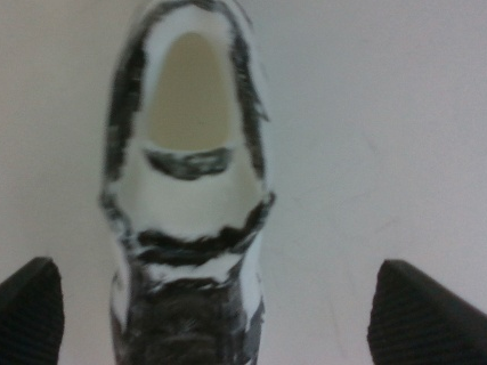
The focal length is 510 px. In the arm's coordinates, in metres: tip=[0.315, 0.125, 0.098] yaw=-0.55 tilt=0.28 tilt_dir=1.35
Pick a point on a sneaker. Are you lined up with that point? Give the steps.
Sneaker: pixel (188, 183)
Where the gripper would land: (221, 260)
Offset right in the picture ≈ -0.009 m
Offset up in the picture ≈ 0.023 m
Picture right, in the arm's axes = (cos(yaw), sin(yaw)) = (cos(-0.55), sin(-0.55)) = (0.853, -0.523)
Picture up, in the arm's axes = (-sin(yaw), cos(yaw)) = (0.523, 0.853)
Move = offset right · picture right + offset up · picture up = -0.009 · (0.853, -0.523) + 0.023 · (0.523, 0.853) = (0.004, 0.024) m
Target = tip + move = (0.315, 0.125) + (0.004, 0.024) = (0.319, 0.149) m
Length of the move = √(0.004² + 0.024²) = 0.024 m
Lined up (within 0.02 m)? 0.024 ≥ 0.02, so no
